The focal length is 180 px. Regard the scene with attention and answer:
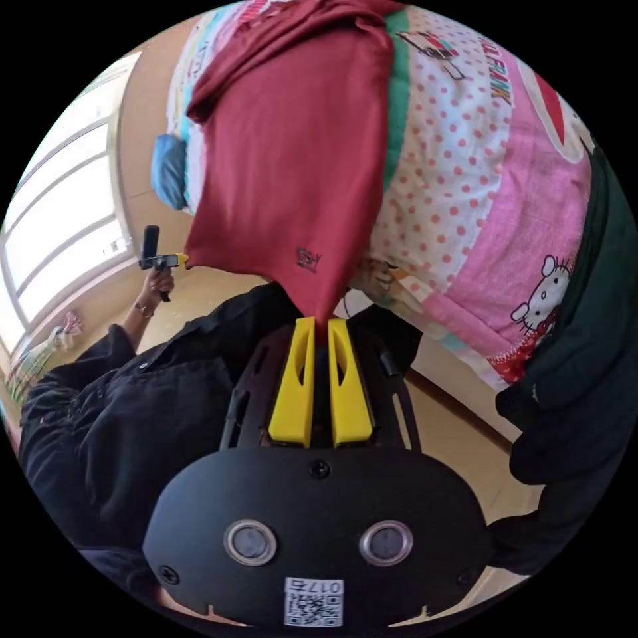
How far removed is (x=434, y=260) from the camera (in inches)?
5.72

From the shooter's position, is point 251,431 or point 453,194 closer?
point 251,431

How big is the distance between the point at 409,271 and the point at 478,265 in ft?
0.22

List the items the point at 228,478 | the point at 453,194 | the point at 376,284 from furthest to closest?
1. the point at 376,284
2. the point at 453,194
3. the point at 228,478

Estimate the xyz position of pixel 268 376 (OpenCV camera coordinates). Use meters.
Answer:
(-0.023, 0.023, 0.079)

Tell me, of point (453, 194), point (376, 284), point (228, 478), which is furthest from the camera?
point (376, 284)

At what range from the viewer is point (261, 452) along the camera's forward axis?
0.155 feet

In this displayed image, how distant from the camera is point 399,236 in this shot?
162mm

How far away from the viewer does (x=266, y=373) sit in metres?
0.08

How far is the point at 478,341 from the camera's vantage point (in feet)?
0.47

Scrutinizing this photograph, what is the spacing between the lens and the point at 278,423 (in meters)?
0.06

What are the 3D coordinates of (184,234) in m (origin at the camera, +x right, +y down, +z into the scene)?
(-1.032, -0.694, 1.095)

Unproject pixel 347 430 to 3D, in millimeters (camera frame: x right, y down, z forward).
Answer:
(10, 37, 59)

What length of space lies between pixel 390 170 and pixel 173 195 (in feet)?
2.19

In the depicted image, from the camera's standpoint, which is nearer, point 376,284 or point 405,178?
point 405,178

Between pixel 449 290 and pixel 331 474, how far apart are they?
0.562ft

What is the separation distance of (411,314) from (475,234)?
0.11 m

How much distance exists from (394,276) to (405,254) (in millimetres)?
26

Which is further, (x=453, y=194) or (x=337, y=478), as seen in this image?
(x=453, y=194)

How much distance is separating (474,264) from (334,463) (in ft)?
0.58

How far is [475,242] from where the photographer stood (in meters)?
0.11

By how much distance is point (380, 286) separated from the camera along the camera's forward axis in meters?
0.20

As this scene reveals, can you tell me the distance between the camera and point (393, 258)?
0.17 m
